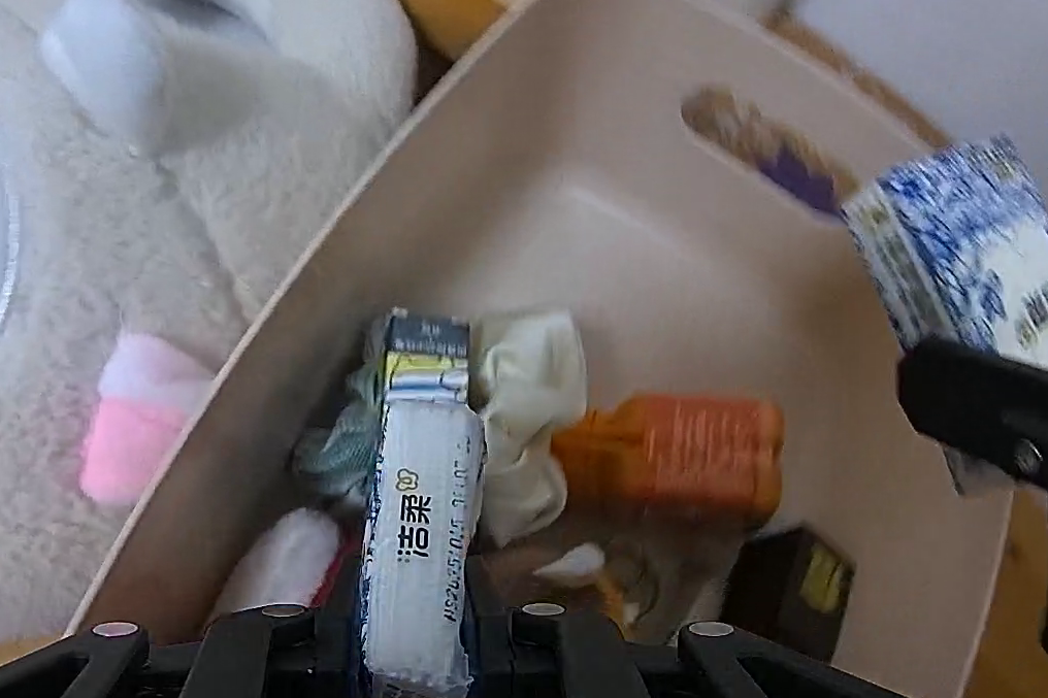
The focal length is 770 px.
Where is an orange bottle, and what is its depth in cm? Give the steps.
Location: (696, 453)
Edges: (662, 505), (674, 396)
Apparent size = √((674 - 662)² + (505 - 396)²) = 110 px
True size ≈ 3.5 cm
Depth = focal length · true size / apparent size = 770 · 3.5 / 110 = 24.5 cm
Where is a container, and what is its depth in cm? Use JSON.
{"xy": [548, 178], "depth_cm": 31.8}
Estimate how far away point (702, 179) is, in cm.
29.1
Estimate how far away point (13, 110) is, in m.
0.161
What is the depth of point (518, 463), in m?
0.220
